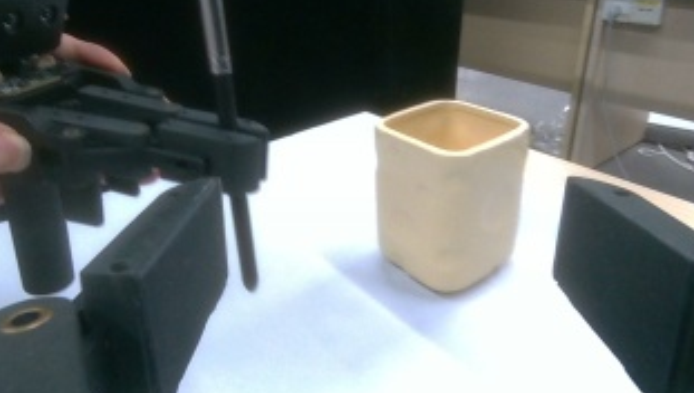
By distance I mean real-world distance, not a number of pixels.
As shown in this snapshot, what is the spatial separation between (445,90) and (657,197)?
1.007m

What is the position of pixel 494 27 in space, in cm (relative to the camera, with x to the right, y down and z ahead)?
(55.5, -63.5, 179.3)

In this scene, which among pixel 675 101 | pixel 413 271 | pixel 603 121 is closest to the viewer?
pixel 413 271

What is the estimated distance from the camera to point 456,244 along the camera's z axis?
1.034 feet

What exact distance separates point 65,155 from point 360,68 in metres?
1.059

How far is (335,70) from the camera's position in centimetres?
113.1

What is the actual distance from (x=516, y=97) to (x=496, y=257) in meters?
2.013

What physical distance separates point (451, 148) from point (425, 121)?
0.034 metres

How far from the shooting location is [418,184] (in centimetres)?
30.9

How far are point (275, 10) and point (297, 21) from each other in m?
0.063

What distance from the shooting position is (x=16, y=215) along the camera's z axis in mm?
226

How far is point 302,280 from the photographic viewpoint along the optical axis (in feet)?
1.198

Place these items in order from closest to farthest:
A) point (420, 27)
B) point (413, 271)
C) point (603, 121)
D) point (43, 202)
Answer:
point (43, 202), point (413, 271), point (420, 27), point (603, 121)

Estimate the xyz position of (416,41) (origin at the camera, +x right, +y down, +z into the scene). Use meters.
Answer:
(0.185, -0.415, 1.277)

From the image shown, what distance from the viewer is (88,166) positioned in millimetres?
177

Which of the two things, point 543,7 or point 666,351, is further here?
point 543,7

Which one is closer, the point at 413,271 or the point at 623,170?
the point at 413,271

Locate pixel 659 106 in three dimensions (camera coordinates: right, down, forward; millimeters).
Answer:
(988, -286, 1509)

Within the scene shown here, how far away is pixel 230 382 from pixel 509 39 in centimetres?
176.7

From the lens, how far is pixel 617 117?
1796 millimetres

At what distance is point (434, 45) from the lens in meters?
1.329

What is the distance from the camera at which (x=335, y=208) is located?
0.452 metres

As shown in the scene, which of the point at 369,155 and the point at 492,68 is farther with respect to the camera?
the point at 492,68
